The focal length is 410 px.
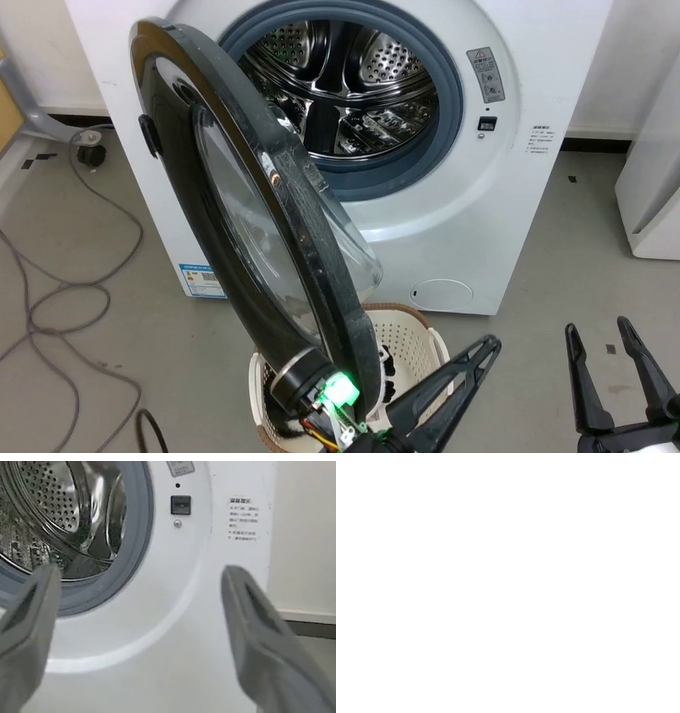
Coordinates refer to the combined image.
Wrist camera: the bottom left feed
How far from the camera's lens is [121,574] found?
503mm

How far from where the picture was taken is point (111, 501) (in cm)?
84.6

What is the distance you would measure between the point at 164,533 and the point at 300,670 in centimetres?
39.9

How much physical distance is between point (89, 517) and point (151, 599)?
1.426ft

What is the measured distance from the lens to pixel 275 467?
0.399 meters

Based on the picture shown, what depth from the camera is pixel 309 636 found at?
1039 mm

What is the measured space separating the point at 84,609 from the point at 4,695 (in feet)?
1.538

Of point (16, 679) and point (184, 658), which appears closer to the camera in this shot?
point (16, 679)

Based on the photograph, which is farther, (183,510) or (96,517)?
(96,517)

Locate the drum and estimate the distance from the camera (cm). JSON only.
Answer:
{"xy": [48, 475], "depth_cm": 86.5}

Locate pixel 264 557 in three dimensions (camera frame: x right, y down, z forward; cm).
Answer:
(10.0, -3.2, 43.9)

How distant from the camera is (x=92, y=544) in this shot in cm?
91.3

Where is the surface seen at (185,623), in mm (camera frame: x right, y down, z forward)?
(20, 42, 498)

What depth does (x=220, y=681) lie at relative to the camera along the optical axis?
527 millimetres

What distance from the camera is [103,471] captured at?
0.833 metres

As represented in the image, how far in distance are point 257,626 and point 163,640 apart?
42.9cm

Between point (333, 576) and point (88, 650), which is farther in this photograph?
point (333, 576)

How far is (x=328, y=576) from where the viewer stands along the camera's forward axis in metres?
0.963
